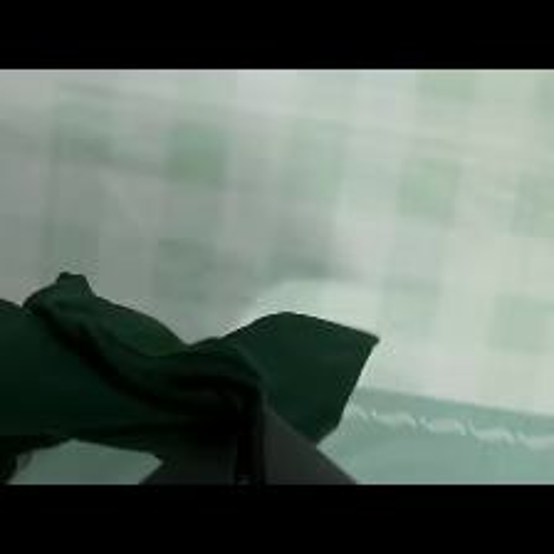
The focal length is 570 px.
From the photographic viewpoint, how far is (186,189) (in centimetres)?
39.9

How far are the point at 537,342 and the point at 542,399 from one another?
0.141ft

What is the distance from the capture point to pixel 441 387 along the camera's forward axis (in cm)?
41.8

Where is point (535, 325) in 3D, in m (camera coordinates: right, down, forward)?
(0.215, 0.013, 0.415)

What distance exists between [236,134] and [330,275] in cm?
12.0

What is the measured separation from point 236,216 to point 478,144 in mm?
177

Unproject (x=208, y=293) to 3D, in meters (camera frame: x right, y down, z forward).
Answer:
(-0.023, -0.011, 0.408)

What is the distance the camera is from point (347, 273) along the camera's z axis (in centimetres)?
40.9

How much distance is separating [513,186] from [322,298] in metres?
0.155

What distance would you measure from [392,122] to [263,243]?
0.124 meters

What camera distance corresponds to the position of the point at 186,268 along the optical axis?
15.98 inches

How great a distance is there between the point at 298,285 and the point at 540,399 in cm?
19.9

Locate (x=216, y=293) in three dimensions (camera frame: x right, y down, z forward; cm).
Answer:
(-1.7, -1.1, 40.8)

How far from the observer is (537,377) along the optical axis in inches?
16.48

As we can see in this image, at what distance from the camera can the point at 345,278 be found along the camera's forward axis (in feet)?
1.342

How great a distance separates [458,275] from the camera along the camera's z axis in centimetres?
41.0

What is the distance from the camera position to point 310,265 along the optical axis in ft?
1.338

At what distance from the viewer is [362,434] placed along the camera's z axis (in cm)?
41.9
